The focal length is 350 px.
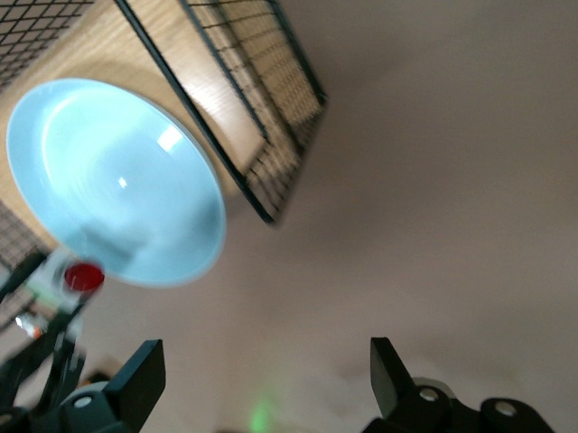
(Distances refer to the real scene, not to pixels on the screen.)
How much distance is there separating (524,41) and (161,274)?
408 millimetres

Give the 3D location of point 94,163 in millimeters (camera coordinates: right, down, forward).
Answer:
(-169, -46, 297)

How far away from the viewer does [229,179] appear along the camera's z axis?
11.03 inches

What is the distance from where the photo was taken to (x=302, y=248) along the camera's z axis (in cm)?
50.8

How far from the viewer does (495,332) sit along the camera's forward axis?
52.0cm

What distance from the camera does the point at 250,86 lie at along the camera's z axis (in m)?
0.23

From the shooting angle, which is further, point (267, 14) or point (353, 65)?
point (353, 65)

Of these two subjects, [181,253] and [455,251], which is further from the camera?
[455,251]

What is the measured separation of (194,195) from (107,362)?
2.443ft

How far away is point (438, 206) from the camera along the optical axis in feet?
1.40

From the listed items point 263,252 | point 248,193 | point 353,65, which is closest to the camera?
point 248,193

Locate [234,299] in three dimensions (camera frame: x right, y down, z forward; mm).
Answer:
(-98, 141, 602)

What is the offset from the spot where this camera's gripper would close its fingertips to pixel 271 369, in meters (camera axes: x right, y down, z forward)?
(-0.029, 0.244, 0.533)

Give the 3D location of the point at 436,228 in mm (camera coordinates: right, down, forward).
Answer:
(185, 14, 445)

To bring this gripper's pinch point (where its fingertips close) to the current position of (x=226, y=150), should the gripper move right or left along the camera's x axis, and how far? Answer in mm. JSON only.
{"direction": "left", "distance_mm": 38}

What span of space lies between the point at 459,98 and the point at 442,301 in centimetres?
29.3

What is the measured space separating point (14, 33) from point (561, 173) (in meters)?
0.64

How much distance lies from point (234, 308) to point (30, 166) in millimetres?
393

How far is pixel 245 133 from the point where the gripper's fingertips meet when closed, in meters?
0.15

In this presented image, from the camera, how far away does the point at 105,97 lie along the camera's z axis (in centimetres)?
26.0

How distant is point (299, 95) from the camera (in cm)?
34.5

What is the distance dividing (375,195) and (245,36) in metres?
0.25

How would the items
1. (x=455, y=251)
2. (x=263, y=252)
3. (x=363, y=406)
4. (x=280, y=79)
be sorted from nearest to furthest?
1. (x=280, y=79)
2. (x=455, y=251)
3. (x=263, y=252)
4. (x=363, y=406)

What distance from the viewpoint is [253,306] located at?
600 mm

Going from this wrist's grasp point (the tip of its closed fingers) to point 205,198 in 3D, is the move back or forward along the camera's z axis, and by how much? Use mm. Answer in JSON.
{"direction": "forward", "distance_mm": 129}

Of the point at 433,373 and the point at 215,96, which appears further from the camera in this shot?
the point at 433,373

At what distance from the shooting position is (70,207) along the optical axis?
0.33 m
